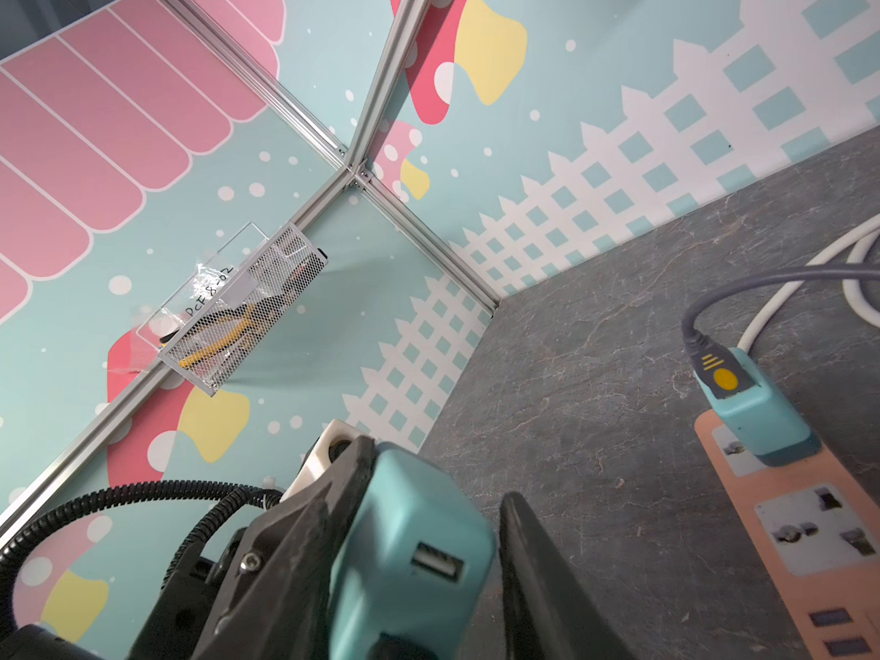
Q1. In the approach direction, what's the distance between the fingertips and the teal charger block at (758, 413)?
Options: 41 mm | 21 mm | 82 mm
A1. 82 mm

Q2. how far is the peach power strip away from the gripper tips
Options: 136 mm | 210 mm
A2. 210 mm

Q3. Measure the sideways offset of the teal charger block at (758, 413) from the jaws.
Options: 172 mm to the right | 172 mm to the left
A3. 172 mm to the right

